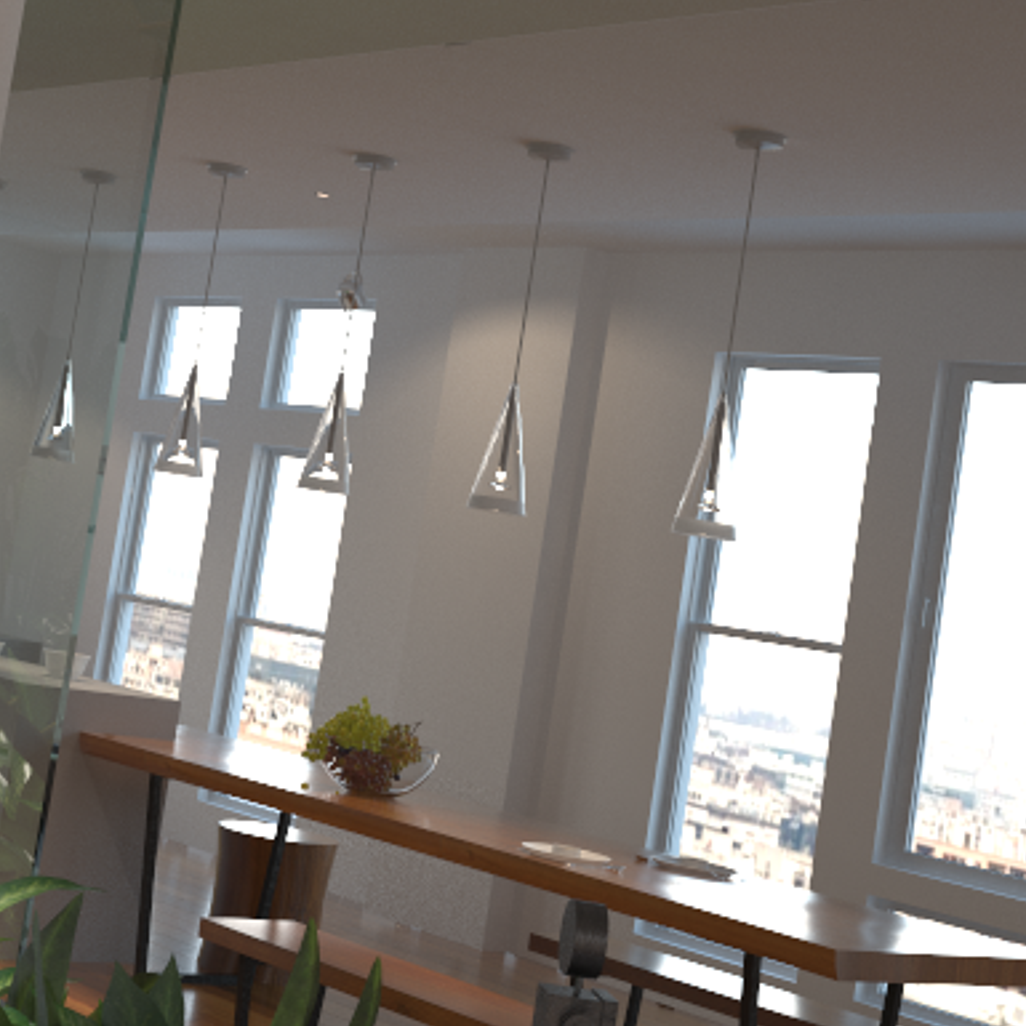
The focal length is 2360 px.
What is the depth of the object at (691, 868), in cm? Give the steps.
Opposite edges: (647, 859), (736, 875)
Real size ≈ 23.3 cm
Size in pixels = √((736 - 647)² + (875 - 859)²) = 90 px
Distance = focal length · real size / size in pixels = 2360 · 23.3 / 90 = 611.0 cm
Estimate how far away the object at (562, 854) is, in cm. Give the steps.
Opposite edges: (522, 845), (614, 866)
Real size ≈ 23.4 cm
Size in pixels = √((614 - 522)² + (866 - 845)²) = 94 px
Distance = focal length · real size / size in pixels = 2360 · 23.4 / 94 = 587.5 cm
